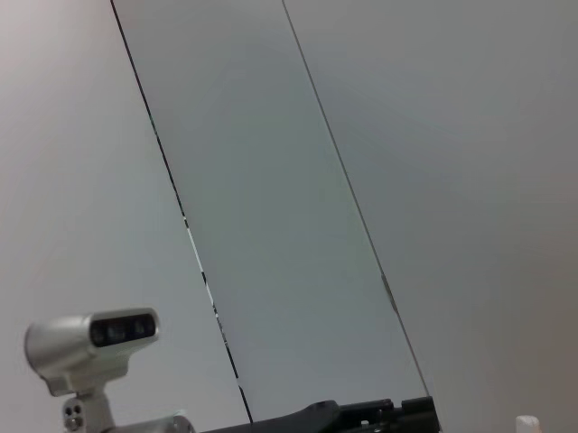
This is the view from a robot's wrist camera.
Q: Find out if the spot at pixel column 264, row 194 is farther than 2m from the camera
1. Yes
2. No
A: 2. No
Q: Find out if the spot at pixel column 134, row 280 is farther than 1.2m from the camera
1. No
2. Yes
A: 1. No
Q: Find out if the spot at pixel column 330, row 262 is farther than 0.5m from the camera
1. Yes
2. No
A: 1. Yes
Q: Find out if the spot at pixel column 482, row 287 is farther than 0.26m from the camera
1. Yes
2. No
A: 1. Yes
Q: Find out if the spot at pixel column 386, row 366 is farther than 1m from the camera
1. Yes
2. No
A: 2. No
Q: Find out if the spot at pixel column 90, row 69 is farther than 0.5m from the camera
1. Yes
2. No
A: 1. Yes
